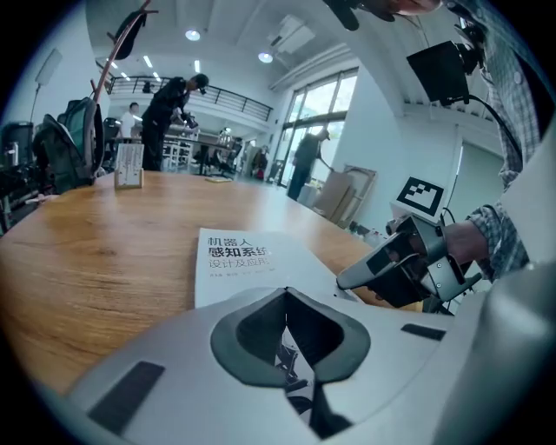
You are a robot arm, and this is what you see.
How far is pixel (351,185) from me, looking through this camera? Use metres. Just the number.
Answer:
2.29
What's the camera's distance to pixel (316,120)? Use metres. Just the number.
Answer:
3.29
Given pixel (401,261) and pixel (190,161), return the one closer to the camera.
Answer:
pixel (401,261)
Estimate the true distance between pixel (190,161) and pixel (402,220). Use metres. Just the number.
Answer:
5.59
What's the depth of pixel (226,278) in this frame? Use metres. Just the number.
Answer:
0.13
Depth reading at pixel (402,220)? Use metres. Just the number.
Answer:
0.12
